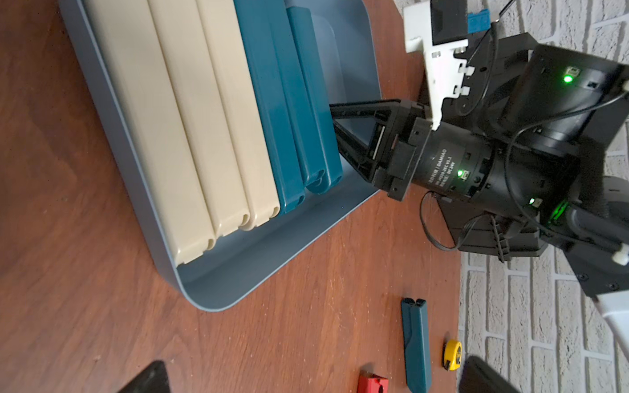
Q: Need to know how much deeper the spot at column 370, row 271 is than the spot at column 46, row 381.
[A] 16 inches
[B] 10 inches
A: [B] 10 inches
Q: farther from camera: the spot at column 538, row 184 than the box at column 249, row 274?
[A] No
[B] Yes
A: [B] Yes
Q: Does the spot at column 536, row 385 fall at a range of less than 44 inches from the camera?
[A] No
[B] Yes
A: [B] Yes
Q: Please report the distance between the lens and the spot at column 233, row 220.
[A] 11 inches
[B] 5 inches
[C] 7 inches
[D] 15 inches
A: [C] 7 inches
Q: Find out if the spot at column 343, row 342 is farther than 30 inches from the camera
[A] Yes
[B] No
A: [B] No
Q: Estimate depth: the spot at column 206, row 193.
[A] 7 inches
[B] 5 inches
A: [A] 7 inches
Q: Could you tell me how far apart the spot at column 233, row 220 and the spot at column 536, row 385 really are?
[A] 67 inches
[B] 33 inches
[C] 16 inches
A: [B] 33 inches
